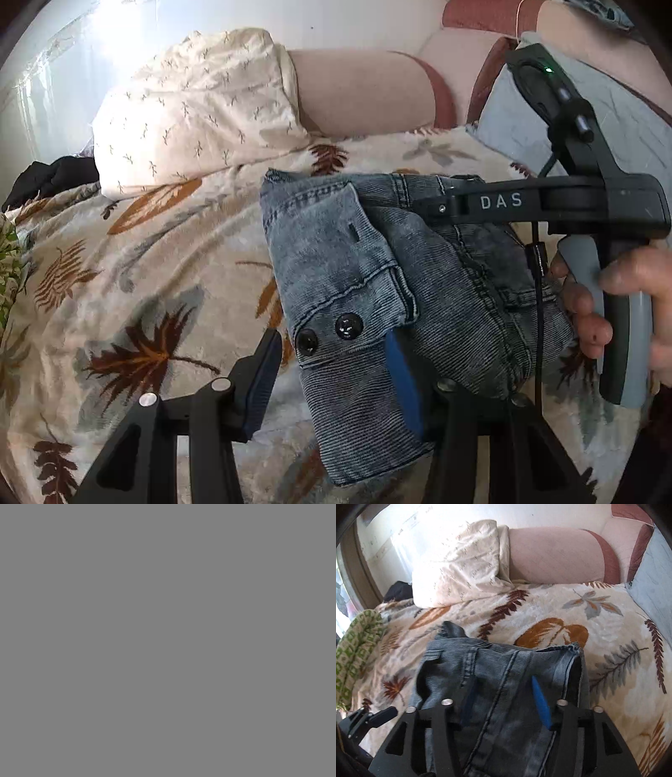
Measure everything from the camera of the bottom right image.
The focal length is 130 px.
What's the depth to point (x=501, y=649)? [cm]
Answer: About 13.7 centimetres.
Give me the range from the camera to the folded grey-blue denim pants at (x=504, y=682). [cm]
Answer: About 11.5 centimetres.
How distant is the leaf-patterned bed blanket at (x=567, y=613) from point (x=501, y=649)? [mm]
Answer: About 191 millimetres.
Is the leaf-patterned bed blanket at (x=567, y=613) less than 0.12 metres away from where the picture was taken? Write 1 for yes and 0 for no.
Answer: 0
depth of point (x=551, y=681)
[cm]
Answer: About 11.3 centimetres.
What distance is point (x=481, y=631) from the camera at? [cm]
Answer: About 25.6 centimetres.
